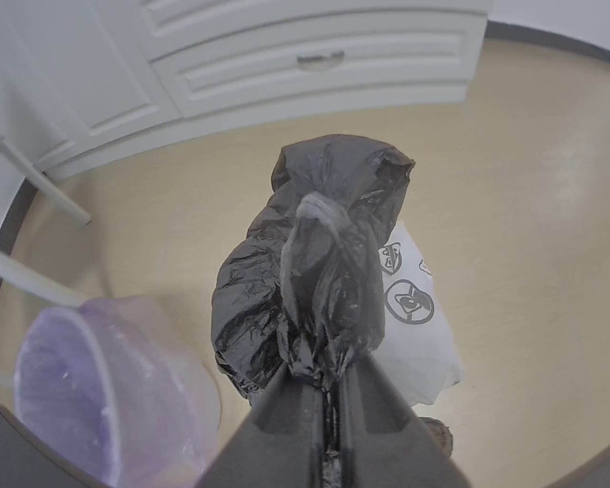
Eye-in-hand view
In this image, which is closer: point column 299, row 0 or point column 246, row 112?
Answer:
point column 299, row 0
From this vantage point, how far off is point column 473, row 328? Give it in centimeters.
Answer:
33.6 centimetres
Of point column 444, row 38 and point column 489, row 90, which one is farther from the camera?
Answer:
point column 489, row 90
